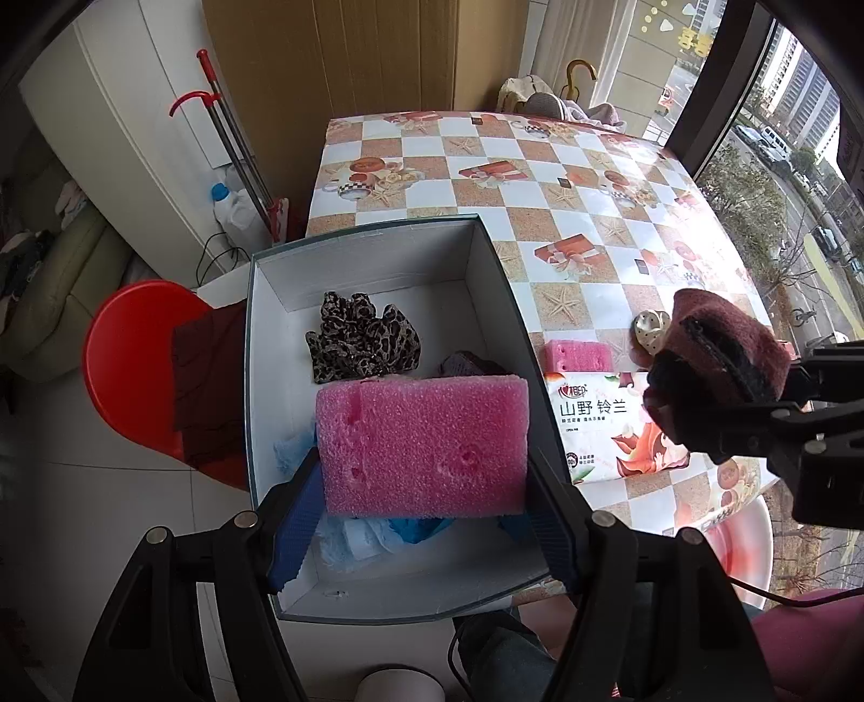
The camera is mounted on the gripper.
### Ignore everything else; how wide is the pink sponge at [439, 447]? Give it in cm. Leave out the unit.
4.6

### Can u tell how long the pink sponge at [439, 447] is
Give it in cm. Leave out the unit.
6.7

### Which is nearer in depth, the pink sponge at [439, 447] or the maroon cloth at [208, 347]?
pink sponge

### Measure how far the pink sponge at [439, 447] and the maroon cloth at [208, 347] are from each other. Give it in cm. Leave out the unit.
63.1

